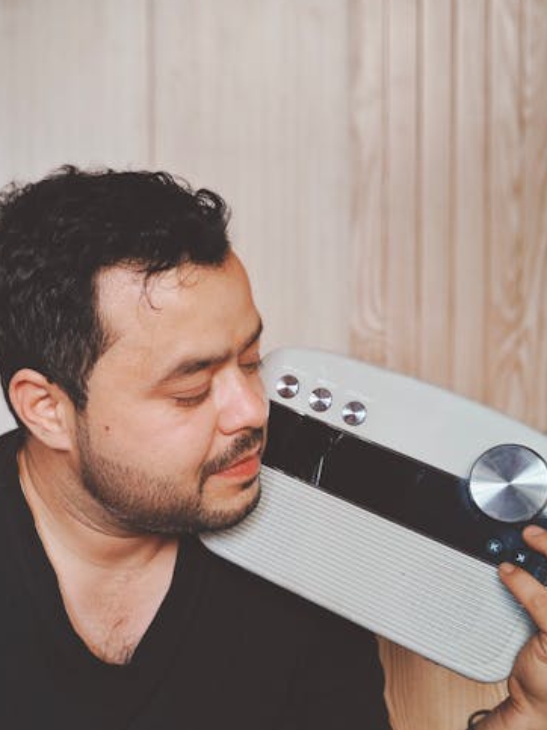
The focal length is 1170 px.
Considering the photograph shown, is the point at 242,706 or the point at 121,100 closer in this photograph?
the point at 242,706

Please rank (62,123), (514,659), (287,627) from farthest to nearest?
(62,123) > (287,627) > (514,659)

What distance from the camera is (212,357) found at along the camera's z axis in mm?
995

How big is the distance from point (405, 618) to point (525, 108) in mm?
840

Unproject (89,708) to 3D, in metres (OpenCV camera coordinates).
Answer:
(-0.17, 0.31, 1.04)

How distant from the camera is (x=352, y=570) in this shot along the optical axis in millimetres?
1035

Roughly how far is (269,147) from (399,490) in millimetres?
682

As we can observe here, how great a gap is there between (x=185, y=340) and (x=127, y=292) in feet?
0.21

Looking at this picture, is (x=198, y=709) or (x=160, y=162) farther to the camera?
(x=160, y=162)

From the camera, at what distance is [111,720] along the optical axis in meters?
1.05

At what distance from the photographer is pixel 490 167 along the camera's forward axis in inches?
63.0

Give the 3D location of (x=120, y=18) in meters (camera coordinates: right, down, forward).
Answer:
(-0.20, -0.46, 1.55)

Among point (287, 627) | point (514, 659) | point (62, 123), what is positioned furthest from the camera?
point (62, 123)

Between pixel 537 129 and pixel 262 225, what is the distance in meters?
0.39

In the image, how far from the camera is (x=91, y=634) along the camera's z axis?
108 centimetres

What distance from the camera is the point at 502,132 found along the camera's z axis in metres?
1.60

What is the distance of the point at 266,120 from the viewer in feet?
5.17

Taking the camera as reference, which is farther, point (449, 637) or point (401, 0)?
point (401, 0)

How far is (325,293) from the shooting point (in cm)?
160

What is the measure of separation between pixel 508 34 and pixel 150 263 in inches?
31.7

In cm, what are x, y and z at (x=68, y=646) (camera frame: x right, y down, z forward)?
(-18, 25, 103)

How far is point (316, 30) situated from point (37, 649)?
926mm

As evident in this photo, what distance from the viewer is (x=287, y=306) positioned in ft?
5.25
